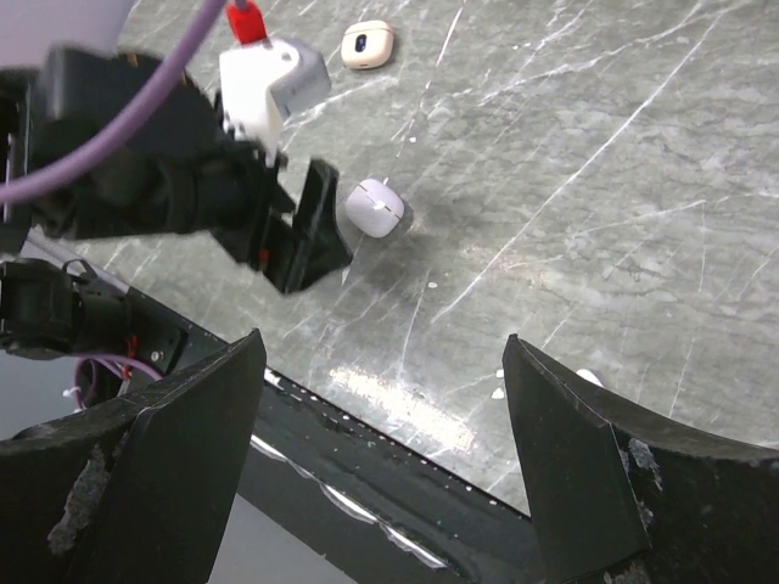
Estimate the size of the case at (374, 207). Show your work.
True size ≈ 4.8 cm
Edges: (358, 228), (390, 188)
Apparent size = sqrt((390 - 358)^2 + (228 - 188)^2) = 51 px
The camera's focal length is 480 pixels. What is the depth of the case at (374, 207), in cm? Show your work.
Distance from the camera = focal length * true size / apparent size = 480 * 4.8 / 51 = 45.2 cm
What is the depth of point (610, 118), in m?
0.38
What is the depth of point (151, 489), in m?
0.08
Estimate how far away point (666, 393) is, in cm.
33.3
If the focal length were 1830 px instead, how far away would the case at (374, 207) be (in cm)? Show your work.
Distance from the camera = focal length * true size / apparent size = 1830 * 4.8 / 51 = 172.2 cm
